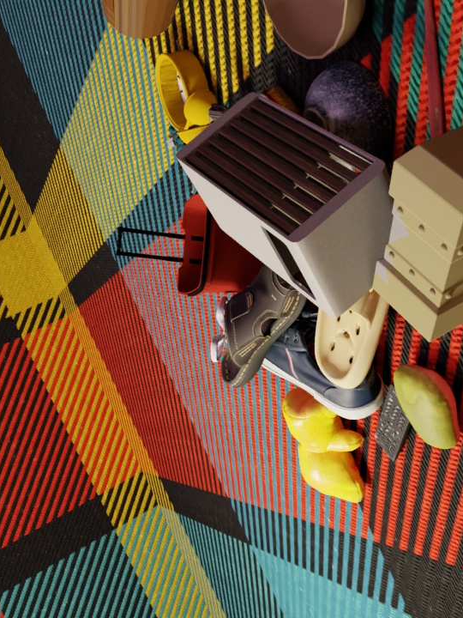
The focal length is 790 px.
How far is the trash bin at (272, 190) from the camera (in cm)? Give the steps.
Edge pixels: (188, 142), (371, 289)
Physical span across the view ≈ 24.4 cm
Span in pixels = sqrt((371 - 188)^2 + (289 - 142)^2) = 235 px
Distance = focal length * physical span / span in pixels = 790 * 24.4 / 235 = 82.0 cm
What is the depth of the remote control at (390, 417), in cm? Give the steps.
Edge pixels: (393, 385), (382, 448)
Physical span across the view ≈ 8.5 cm
Span in pixels = sqrt((393 - 382)^2 + (448 - 385)^2) = 64 px
Distance = focal length * physical span / span in pixels = 790 * 8.5 / 64 = 104.9 cm
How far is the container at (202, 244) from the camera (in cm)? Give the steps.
Edge pixels: (118, 230), (261, 266)
Physical span across the view ≈ 20.7 cm
Span in pixels = sqrt((261 - 118)^2 + (266 - 230)^2) = 147 px
Distance = focal length * physical span / span in pixels = 790 * 20.7 / 147 = 111.2 cm
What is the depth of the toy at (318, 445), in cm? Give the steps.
Edge pixels: (309, 393), (343, 500)
Physical span across the view ≈ 17.3 cm
Span in pixels = sqrt((343 - 309)^2 + (500 - 393)^2) = 112 px
Distance = focal length * physical span / span in pixels = 790 * 17.3 / 112 = 122.0 cm
